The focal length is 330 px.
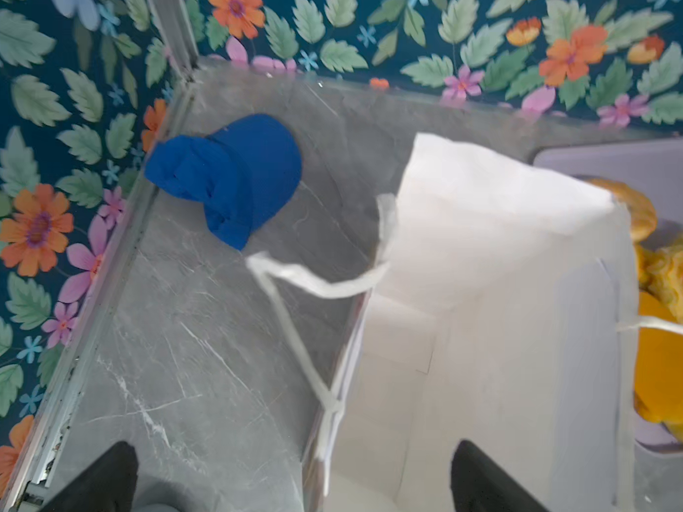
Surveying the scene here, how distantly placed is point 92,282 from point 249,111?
0.348m

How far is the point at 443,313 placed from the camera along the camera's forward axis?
0.420 metres

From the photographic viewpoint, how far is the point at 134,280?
1.350 ft

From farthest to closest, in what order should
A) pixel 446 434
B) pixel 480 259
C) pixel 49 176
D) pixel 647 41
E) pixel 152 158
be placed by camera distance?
pixel 647 41
pixel 152 158
pixel 49 176
pixel 446 434
pixel 480 259

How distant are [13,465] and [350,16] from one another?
73.2cm

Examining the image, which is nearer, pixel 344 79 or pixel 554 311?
pixel 554 311

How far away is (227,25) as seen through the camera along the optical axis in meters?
0.534

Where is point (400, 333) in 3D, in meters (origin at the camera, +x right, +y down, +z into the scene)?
(0.070, 0.093, 0.427)

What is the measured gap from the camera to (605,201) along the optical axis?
0.196m

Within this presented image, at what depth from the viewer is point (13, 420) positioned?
1.133ft

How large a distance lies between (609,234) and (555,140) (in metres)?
0.446

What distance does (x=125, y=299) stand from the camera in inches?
15.81

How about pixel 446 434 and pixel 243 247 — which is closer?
pixel 446 434

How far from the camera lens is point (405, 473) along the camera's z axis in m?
0.367

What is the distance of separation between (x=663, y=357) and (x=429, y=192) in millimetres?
357

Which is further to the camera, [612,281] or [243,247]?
[243,247]

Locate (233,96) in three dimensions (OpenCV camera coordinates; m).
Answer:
(-0.182, -0.248, 0.540)

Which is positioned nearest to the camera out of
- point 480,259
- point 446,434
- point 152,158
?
point 480,259

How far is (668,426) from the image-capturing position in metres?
0.413

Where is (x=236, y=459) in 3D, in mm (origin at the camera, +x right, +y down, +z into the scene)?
(-121, 217, 353)

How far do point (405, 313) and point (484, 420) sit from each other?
18.4 centimetres

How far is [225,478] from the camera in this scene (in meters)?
0.345

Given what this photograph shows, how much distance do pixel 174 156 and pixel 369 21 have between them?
1.116 feet
